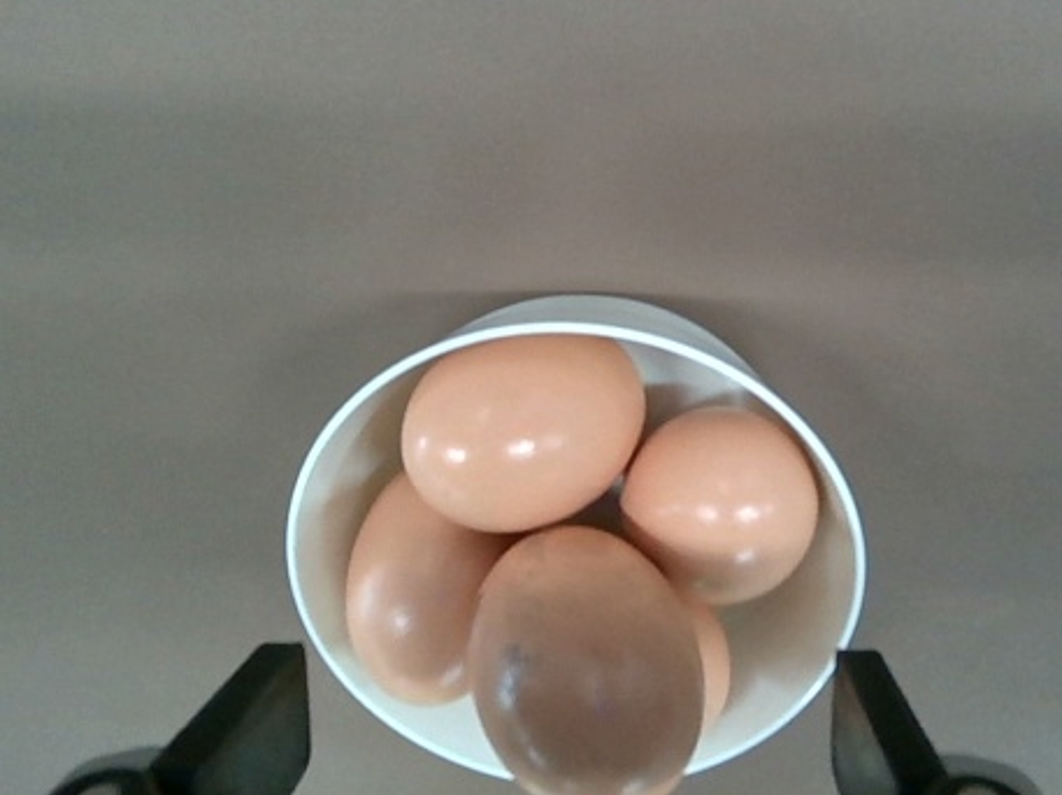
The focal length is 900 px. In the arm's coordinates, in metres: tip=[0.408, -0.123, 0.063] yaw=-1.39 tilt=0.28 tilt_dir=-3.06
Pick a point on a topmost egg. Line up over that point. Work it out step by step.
Topmost egg: at (589, 668)
Spot straight below the gripper: (578, 668)
Error right in the image ≈ 0.003 m
Error up in the image ≈ 0.006 m
Image right, in the arm's axes = (cos(yaw), sin(yaw)) = (cos(-1.39), sin(-1.39)) = (0.180, -0.984)
Image up, in the arm's axes = (-sin(yaw), cos(yaw)) = (0.984, 0.180)
Move = error right × image right + error up × image up = 0.003 × (0.180, -0.984) + 0.006 × (0.984, 0.180) = (0.006, -0.002) m
New position = tip + move = (0.408, -0.123) + (0.006, -0.002) = (0.414, -0.125) m
Distance to move = √(0.006² + (-0.002)²) = 0.006 m
Lined up before the move (within 0.02 m)? 0.006 < 0.02, so yes
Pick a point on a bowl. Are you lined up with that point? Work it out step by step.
Bowl: at (800, 652)
Spot straight below the gripper: (578, 668)
Error right in the image ≈ 0.046 m
Error up in the image ≈ -0.021 m
Image right, in the arm's axes = (cos(yaw), sin(yaw)) = (cos(-1.39), sin(-1.39)) = (0.180, -0.984)
Image up, in the arm's axes = (-sin(yaw), cos(yaw)) = (0.984, 0.180)
Move = error right × image right + error up × image up = 0.046 × (0.180, -0.984) + (-0.021) × (0.984, 0.180) = (-0.012, -0.049) m
New position = tip + move = (0.408, -0.123) + (-0.012, -0.049) = (0.396, -0.172) m
Distance to move = √((-0.012)² + (-0.049)²) = 0.050 m
Lined up (within 0.02 m)? 0.050 ≥ 0.02, so no
